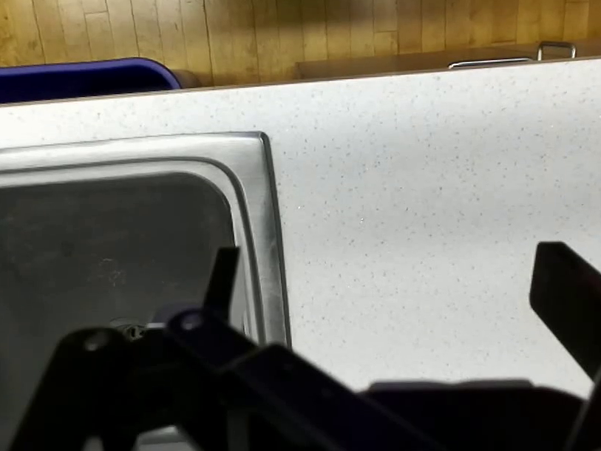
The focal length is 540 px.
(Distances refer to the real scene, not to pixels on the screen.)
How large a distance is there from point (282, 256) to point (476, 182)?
0.699 ft

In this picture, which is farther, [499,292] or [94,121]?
[499,292]

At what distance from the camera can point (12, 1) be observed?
4.138 ft

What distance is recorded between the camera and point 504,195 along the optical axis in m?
0.560

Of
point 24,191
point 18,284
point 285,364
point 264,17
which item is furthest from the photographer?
point 264,17

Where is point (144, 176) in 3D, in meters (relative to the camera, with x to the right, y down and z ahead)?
(-0.158, -0.050, 0.541)

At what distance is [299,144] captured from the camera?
0.533 meters

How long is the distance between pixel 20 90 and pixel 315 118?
55.8 cm

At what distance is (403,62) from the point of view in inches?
50.26

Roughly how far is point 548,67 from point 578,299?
1.468 ft

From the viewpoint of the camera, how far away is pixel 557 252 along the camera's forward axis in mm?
148

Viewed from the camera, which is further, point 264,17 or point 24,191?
point 264,17

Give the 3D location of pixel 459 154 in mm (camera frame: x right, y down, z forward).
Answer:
(159, -71, 542)

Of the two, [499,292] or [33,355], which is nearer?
[499,292]

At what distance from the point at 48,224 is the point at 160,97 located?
0.284m

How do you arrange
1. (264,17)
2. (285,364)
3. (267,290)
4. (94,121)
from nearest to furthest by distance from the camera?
1. (285,364)
2. (94,121)
3. (267,290)
4. (264,17)

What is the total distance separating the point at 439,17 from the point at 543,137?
880mm

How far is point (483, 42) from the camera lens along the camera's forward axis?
1329 millimetres

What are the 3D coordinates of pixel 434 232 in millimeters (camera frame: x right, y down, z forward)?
(140, 7, 571)

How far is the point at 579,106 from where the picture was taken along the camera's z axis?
1.738 feet

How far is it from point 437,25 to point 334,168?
0.934 meters

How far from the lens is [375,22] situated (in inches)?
51.45

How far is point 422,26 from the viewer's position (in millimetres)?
1312
